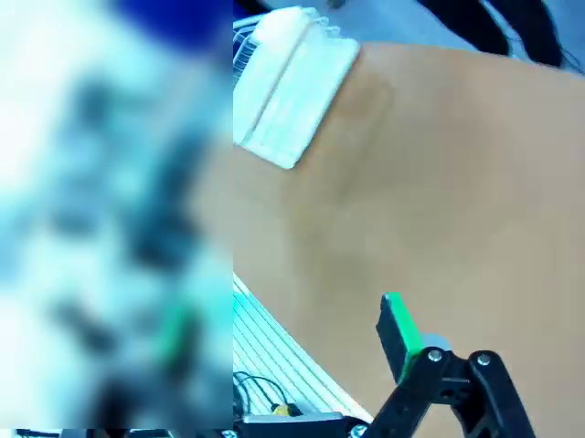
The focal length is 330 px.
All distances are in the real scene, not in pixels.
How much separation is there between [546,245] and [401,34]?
183.8 centimetres

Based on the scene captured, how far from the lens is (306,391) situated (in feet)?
2.269

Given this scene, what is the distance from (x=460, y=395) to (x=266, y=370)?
77.1 centimetres

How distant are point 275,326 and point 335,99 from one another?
54.8 cm

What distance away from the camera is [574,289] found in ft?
0.932

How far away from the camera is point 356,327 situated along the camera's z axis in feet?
1.665

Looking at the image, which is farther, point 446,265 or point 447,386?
point 446,265

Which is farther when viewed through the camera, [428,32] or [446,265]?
[428,32]

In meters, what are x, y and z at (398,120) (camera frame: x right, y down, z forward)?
(0.183, -0.183, 0.537)

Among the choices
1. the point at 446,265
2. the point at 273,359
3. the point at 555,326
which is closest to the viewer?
the point at 555,326

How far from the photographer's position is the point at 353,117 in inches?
24.31

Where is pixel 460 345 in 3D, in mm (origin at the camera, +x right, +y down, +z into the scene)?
(222, 158, 379)

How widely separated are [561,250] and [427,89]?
0.343 m

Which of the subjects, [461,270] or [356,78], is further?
[356,78]

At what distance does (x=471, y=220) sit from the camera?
41.0 cm

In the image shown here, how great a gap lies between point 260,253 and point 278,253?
5.8cm

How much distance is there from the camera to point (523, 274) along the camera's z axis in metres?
0.340

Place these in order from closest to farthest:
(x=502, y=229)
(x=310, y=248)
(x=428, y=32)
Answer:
(x=502, y=229), (x=310, y=248), (x=428, y=32)

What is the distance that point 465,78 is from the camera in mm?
452

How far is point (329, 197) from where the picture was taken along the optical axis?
24.25 inches

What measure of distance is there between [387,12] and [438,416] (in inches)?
88.77

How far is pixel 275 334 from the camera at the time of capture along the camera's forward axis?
781 mm

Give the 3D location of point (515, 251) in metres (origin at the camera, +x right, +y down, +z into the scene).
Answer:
(0.285, 0.033, 0.354)
